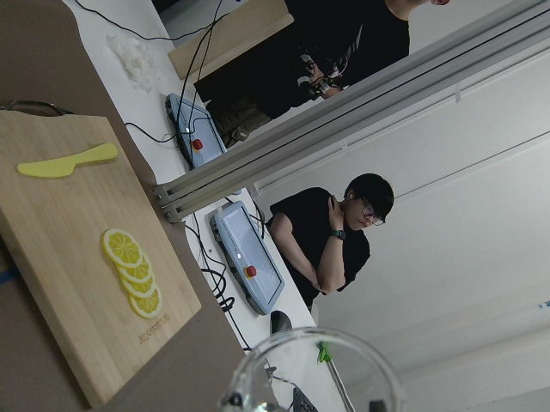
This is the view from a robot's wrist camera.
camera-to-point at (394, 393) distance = 0.3m
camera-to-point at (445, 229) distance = 2.4m
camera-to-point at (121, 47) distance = 1.0m
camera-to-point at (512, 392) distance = 2.0m
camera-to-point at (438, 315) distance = 2.6m
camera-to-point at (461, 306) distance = 2.5m
